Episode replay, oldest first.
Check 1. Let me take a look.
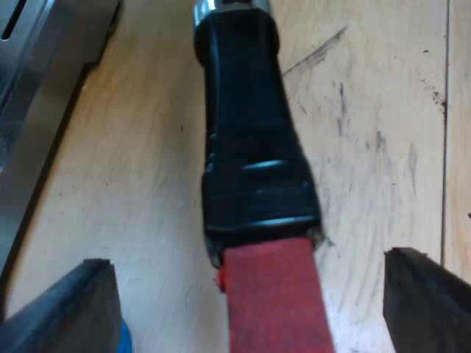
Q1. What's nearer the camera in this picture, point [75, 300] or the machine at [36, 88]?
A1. point [75, 300]

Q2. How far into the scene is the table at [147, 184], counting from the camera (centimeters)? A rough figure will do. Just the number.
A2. 29

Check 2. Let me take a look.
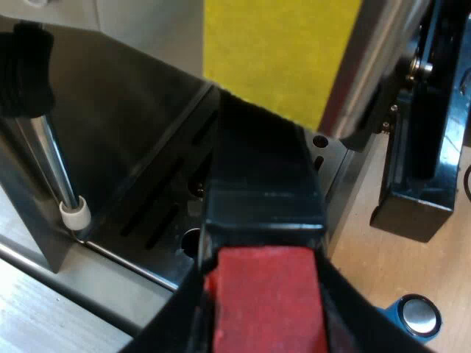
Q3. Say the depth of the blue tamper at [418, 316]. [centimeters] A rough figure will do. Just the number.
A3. 24

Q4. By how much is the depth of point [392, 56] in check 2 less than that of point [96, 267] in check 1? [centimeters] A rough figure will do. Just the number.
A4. 3

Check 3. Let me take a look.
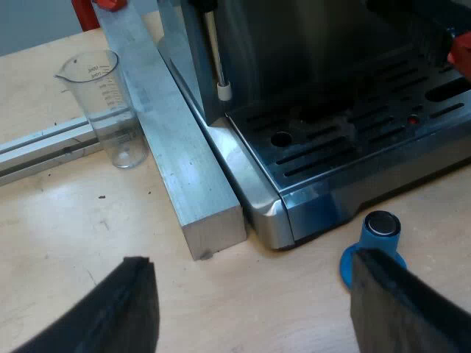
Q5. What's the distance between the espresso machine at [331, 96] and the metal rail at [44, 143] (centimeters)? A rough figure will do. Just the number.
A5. 30

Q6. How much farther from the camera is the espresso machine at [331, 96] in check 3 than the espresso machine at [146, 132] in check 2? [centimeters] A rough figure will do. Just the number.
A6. 15

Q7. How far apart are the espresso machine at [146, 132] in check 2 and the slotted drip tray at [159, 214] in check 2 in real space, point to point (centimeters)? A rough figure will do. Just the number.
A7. 5

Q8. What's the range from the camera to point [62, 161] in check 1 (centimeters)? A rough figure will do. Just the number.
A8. 29

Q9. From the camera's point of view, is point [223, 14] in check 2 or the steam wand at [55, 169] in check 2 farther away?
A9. steam wand at [55, 169] in check 2

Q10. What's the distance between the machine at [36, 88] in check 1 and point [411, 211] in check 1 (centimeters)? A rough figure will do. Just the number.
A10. 23

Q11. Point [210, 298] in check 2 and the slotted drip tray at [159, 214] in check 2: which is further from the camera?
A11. slotted drip tray at [159, 214] in check 2

